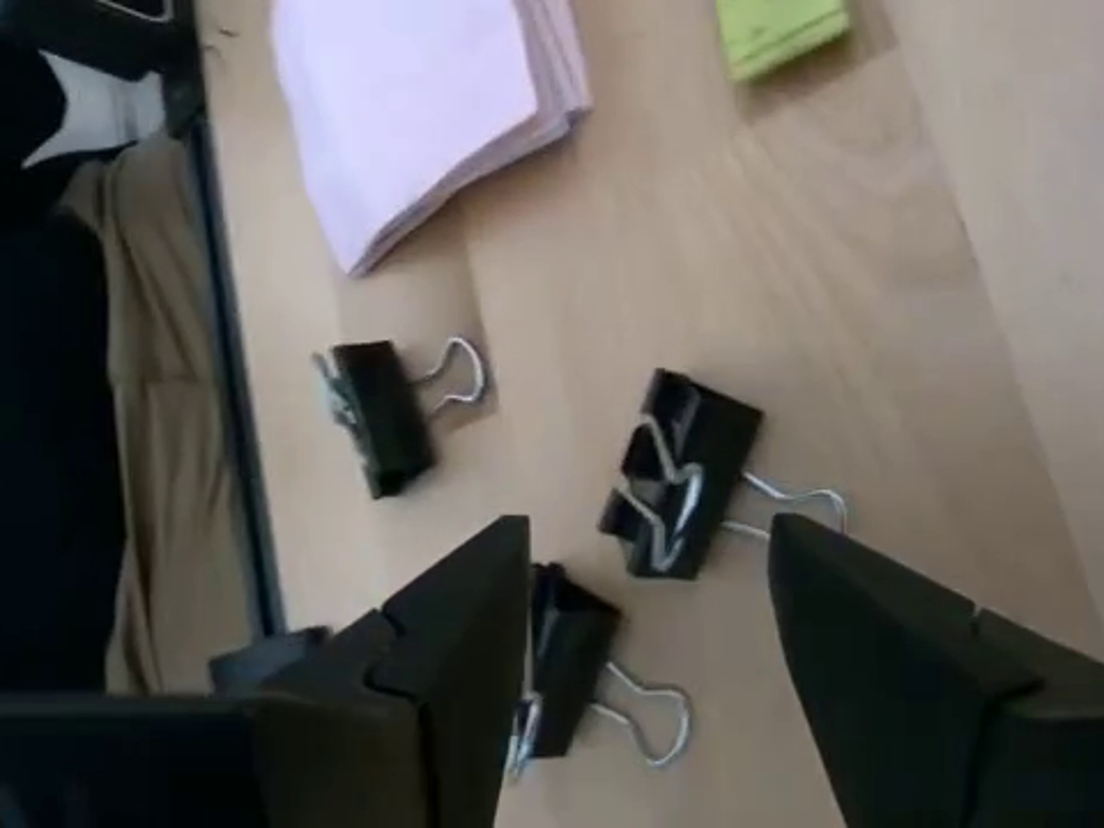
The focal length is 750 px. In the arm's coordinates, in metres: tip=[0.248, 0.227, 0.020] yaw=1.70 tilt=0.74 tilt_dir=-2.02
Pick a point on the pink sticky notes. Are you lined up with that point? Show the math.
Pink sticky notes: at (438, 100)
Going straight down, the gripper lands at: (727, 526)
Gap right in the image: about -0.060 m
Gap up in the image: about 0.087 m
Image right, in the arm's axes = (cos(yaw), sin(yaw)) = (cos(1.70), sin(1.70)) = (-0.129, 0.992)
Image up, in the arm's axes = (-sin(yaw), cos(yaw)) = (-0.992, -0.129)
Move = gap right * image right + gap up * image up = -0.060 * (-0.129, 0.992) + 0.087 * (-0.992, -0.129) = (-0.079, -0.071) m
New position = tip + move = (0.248, 0.227) + (-0.079, -0.071) = (0.169, 0.156) m
Distance to move = sqrt((-0.079)^2 + (-0.071)^2) = 0.106 m
Lined up (within 0.02 m)? 0.106 >= 0.02, so no
